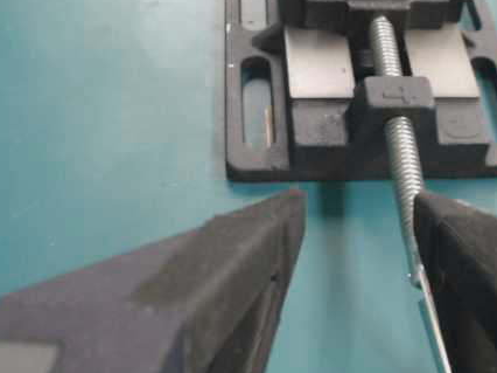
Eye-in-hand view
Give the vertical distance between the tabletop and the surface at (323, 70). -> Its height is 3 cm.
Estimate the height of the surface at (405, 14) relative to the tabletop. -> Its height is 5 cm.
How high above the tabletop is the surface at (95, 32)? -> Its height is 0 cm.
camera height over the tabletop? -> The camera is at 30 cm.
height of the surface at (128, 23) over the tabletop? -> Its height is 0 cm.
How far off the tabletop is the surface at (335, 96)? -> Its height is 3 cm.
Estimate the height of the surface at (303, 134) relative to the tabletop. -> Its height is 3 cm.
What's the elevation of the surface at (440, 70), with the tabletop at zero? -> It's 3 cm up.
